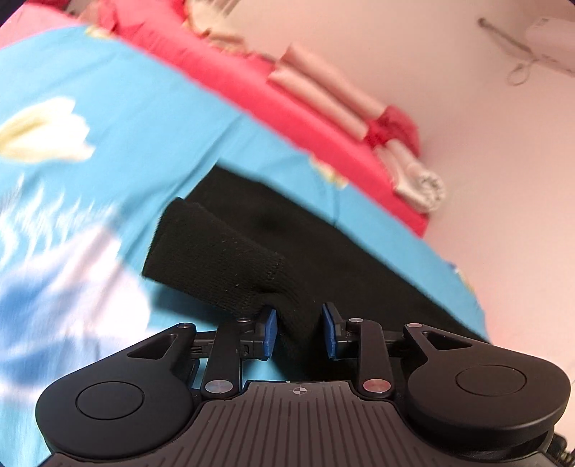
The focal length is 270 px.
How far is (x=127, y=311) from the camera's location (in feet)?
0.511

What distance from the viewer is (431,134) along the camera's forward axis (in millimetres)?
1573

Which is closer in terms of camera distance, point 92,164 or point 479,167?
point 92,164

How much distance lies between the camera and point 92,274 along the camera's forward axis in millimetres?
148

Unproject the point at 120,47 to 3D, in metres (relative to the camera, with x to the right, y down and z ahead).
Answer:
(-0.349, -0.389, 0.331)

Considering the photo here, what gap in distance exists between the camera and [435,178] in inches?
41.22

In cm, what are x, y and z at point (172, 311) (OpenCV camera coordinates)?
(-9.2, 5.0, 17.9)

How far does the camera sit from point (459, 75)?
125.4 cm

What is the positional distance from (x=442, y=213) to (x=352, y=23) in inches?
47.33

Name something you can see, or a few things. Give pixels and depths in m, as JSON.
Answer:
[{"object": "blue flowered bed sheet", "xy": [90, 119], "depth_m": 0.233}]

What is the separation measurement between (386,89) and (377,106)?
0.560 m

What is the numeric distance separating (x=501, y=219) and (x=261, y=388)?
1.221 m

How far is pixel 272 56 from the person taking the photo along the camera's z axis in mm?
1294

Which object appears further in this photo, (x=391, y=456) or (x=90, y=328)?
(x=90, y=328)

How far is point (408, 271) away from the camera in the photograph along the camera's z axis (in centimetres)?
50.2

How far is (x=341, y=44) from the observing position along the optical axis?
1.243m

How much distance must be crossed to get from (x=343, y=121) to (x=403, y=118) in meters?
0.582

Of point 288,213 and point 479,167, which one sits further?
point 479,167
